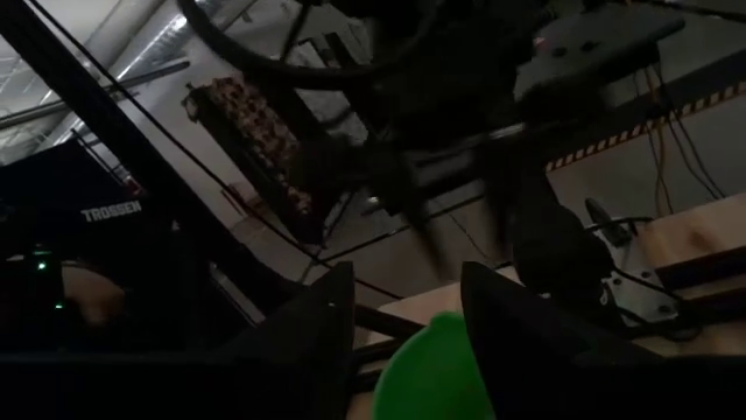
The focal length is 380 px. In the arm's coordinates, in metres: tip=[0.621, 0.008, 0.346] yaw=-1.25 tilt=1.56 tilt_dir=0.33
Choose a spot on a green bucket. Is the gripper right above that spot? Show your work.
Green bucket: at (431, 389)
Going straight down, the gripper lands: below the image
Error right in the image: about -0.107 m
Error up in the image: about 0.222 m
Image right, in the arm's axes = (cos(yaw), sin(yaw)) = (cos(-1.25), sin(-1.25)) = (0.315, -0.949)
Image up, in the arm's axes = (-sin(yaw), cos(yaw)) = (0.949, 0.315)
Move = error right * image right + error up * image up = -0.107 * (0.315, -0.949) + 0.222 * (0.949, 0.315) = (0.177, 0.171) m
Goal = tip + move = (0.621, 0.008) + (0.177, 0.171) = (0.798, 0.179) m
Length of the move = sqrt(0.177^2 + 0.171^2) = 0.246 m
Lined up (within 0.02 m)? 0.246 >= 0.02, so no
